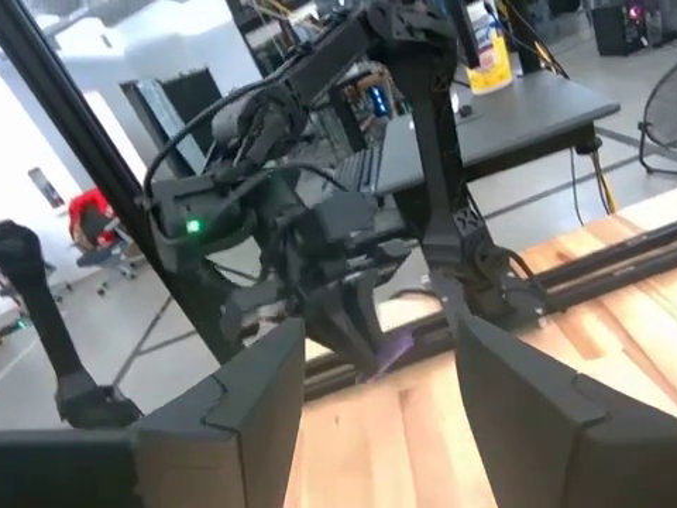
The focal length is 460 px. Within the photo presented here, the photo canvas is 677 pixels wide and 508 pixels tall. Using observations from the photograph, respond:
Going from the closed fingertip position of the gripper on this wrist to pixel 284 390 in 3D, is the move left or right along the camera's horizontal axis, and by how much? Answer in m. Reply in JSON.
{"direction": "left", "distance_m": 0.020}

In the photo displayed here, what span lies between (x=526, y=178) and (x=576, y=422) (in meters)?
3.207

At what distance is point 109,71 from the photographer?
520.9cm

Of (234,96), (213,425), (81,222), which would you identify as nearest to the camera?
(213,425)

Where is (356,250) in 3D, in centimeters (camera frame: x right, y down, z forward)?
(1.5, -0.3, 40.0)

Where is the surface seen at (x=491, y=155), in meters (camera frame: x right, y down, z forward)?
(0.285, -0.182, 0.851)

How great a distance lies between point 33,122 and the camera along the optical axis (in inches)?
180.68

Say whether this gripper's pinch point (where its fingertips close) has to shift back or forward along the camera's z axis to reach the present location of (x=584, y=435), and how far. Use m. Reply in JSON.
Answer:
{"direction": "back", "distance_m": 0.049}

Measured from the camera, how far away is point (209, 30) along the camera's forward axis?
535.2 cm

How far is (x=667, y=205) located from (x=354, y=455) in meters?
0.613

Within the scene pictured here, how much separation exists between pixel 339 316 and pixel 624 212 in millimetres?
616

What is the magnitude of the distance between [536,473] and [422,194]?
0.860 meters

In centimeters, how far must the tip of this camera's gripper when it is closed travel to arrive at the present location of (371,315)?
27.1

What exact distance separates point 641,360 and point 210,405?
57.5cm

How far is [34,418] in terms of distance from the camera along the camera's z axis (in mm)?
2928

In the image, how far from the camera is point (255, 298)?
0.332 m

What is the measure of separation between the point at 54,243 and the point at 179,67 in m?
2.465

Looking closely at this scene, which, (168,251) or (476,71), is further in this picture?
(476,71)

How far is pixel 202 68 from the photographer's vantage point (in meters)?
5.577

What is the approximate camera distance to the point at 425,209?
0.918m

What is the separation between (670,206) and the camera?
0.703m

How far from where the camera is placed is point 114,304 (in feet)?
14.263

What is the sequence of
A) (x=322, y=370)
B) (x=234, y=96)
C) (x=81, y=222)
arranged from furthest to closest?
(x=81, y=222)
(x=322, y=370)
(x=234, y=96)

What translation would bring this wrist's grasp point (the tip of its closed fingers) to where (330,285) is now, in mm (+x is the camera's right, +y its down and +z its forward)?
(-17, 6, 255)

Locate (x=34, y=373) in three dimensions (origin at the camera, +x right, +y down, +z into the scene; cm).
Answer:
(-243.6, 95.6, 363.7)

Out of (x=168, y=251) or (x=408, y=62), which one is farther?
(x=408, y=62)

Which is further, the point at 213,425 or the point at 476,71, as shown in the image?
the point at 476,71
